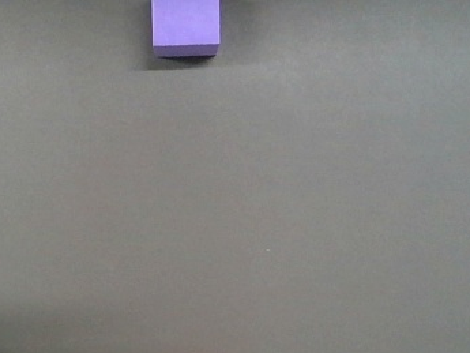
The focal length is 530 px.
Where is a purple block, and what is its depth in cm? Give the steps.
Pixel: (184, 3)
Edges: (151, 16), (220, 16)
Apparent size = 220 - 151 = 69 px
True size ≈ 6.1 cm
Depth = focal length · true size / apparent size = 530 · 6.1 / 69 = 46.9 cm
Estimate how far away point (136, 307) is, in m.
0.573
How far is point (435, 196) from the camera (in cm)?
54.0
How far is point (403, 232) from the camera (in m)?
0.547
